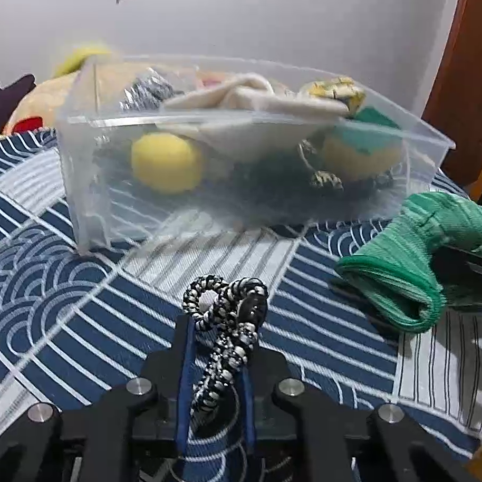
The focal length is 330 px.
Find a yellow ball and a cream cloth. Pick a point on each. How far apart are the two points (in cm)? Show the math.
Yellow ball: pixel (166, 164), depth ≈ 14.4 cm
Cream cloth: pixel (248, 100), depth ≈ 15.0 cm
Gap in the image plane ≈ 5.2 cm
Depth gap = 15.0 - 14.4 = 0.6 cm
Distance = √(gap in the image plane² + depth gap²) = √(5.2² + 0.6²) = 5.2 cm
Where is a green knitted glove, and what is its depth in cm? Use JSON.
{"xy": [396, 272], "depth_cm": 13.7}
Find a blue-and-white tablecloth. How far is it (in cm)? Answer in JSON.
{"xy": [6, 282], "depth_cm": 14.3}
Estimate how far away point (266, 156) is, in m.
0.156
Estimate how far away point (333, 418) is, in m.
0.066
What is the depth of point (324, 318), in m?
0.149
